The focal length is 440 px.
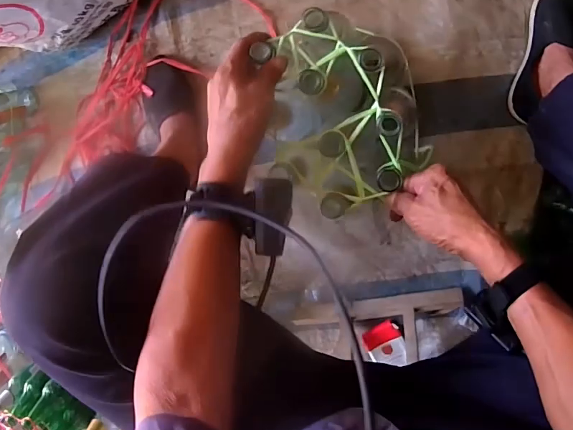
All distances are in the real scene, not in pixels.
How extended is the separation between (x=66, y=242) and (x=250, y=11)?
50.5cm

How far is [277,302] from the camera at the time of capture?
785 millimetres

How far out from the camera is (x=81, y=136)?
76.7 cm

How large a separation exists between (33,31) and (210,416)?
64.2 centimetres

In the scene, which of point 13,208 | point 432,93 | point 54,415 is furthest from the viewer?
point 13,208

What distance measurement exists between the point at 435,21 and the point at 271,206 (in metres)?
0.440

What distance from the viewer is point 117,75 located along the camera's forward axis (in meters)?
0.741

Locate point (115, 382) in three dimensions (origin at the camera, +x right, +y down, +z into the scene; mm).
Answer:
(-146, 137, 335)

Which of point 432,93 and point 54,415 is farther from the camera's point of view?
point 54,415

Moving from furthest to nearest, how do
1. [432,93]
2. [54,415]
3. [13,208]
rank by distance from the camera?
[13,208], [54,415], [432,93]

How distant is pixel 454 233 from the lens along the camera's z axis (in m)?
0.376

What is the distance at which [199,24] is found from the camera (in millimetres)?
710

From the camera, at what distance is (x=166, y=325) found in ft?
1.074

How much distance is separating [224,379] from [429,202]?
9.45 inches

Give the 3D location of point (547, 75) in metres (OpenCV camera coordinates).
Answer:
(0.364, -0.210, 0.529)

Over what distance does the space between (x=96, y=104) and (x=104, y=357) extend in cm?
56.7

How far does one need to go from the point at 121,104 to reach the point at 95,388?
21.67 inches

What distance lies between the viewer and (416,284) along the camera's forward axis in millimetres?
733

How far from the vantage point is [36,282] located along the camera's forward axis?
0.322 metres

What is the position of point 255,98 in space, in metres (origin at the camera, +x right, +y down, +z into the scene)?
(-0.031, -0.114, 0.422)

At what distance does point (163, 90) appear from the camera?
718 millimetres
